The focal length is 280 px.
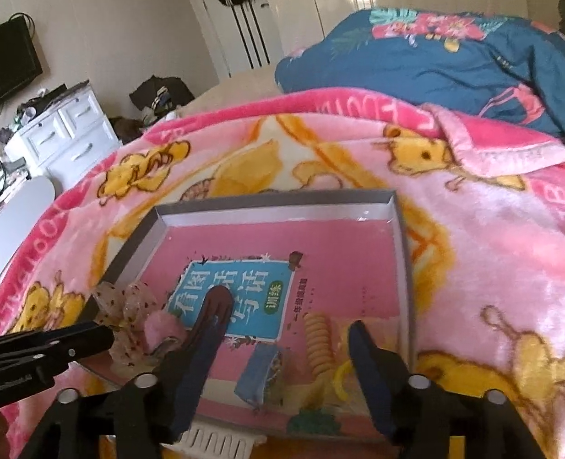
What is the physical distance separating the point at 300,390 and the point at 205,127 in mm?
573

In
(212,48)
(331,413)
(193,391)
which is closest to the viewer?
(193,391)

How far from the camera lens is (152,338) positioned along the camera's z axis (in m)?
0.208

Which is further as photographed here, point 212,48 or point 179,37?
point 212,48

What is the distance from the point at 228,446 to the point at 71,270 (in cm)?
39.7

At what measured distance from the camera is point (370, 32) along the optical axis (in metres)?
0.441

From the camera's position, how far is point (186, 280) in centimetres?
28.7

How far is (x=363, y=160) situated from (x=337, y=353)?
0.275 m

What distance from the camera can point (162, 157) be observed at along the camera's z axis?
1.824 ft

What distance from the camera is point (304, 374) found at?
0.185 meters

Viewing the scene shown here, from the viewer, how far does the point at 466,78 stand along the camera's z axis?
36.1 centimetres

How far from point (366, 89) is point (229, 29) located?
3.115 meters

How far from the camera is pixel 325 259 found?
0.267m

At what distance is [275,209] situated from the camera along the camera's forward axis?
0.318 metres

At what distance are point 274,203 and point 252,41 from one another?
3229 millimetres

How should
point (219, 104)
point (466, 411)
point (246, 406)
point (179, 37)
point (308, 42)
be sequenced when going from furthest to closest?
1. point (179, 37)
2. point (308, 42)
3. point (219, 104)
4. point (246, 406)
5. point (466, 411)

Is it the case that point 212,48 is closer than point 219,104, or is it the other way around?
point 219,104

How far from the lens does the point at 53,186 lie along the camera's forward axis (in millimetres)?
991

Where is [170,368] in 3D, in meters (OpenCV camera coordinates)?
(-0.037, 0.045, 0.078)

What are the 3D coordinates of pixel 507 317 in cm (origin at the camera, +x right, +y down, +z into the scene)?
(18.4, 6.6, 16.6)

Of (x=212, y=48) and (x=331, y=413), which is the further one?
(x=212, y=48)

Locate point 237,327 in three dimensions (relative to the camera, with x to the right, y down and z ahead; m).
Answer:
(-0.039, 0.084, 0.230)

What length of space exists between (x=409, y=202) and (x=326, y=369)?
20.6cm
